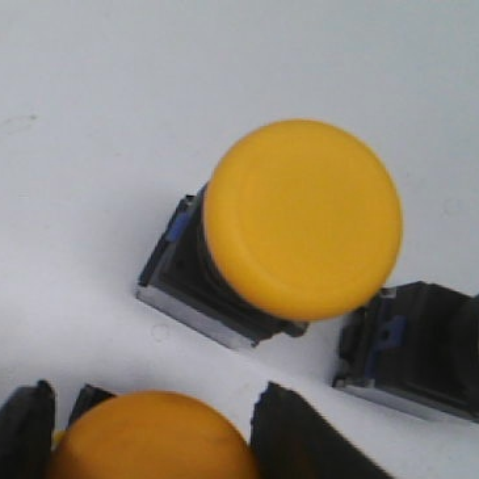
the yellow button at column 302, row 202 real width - 3.8 centimetres.
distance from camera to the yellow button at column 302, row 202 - 12.0 centimetres.
